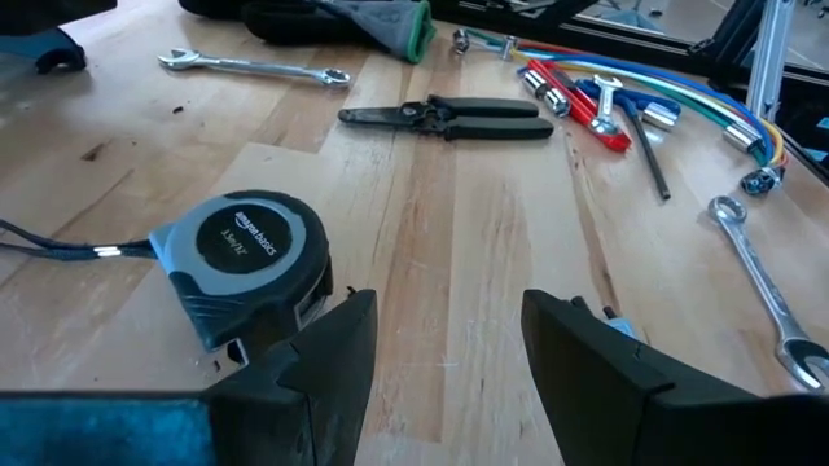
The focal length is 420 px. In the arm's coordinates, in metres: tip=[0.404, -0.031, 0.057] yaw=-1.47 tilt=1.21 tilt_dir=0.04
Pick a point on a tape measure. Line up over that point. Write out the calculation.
Tape measure: pixel (246, 259)
Where the gripper would land: (417, 422)
Error right in the picture ~ -0.068 m
Error up in the picture ~ 0.038 m
Picture right, in the arm's axes = (cos(yaw), sin(yaw)) = (cos(-1.47), sin(-1.47)) = (0.101, -0.995)
Picture up, in the arm's axes = (-sin(yaw), cos(yaw)) = (0.995, 0.101)
Move = error right * picture right + error up * picture up = -0.068 * (0.101, -0.995) + 0.038 * (0.995, 0.101) = (0.031, 0.071) m
Goal = tip + move = (0.404, -0.031) + (0.031, 0.071) = (0.435, 0.040) m
Length of the move = sqrt(0.031**2 + 0.071**2) = 0.077 m
Lined up before the move (within 0.02 m)? 0.077 >= 0.02, so no
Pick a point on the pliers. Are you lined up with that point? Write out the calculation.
Pliers: pixel (446, 117)
Where the gripper would land: (417, 422)
Error right in the picture ~ 0.018 m
Error up in the picture ~ 0.218 m
Picture right, in the arm's axes = (cos(yaw), sin(yaw)) = (cos(-1.47), sin(-1.47)) = (0.101, -0.995)
Picture up, in the arm's axes = (-sin(yaw), cos(yaw)) = (0.995, 0.101)
Move = error right * picture right + error up * picture up = 0.018 * (0.101, -0.995) + 0.218 * (0.995, 0.101) = (0.219, 0.004) m
Goal = tip + move = (0.404, -0.031) + (0.219, 0.004) = (0.623, -0.027) m
Length of the move = sqrt(0.219**2 + 0.004**2) = 0.219 m
Lined up (within 0.02 m)? 0.219 >= 0.02, so no
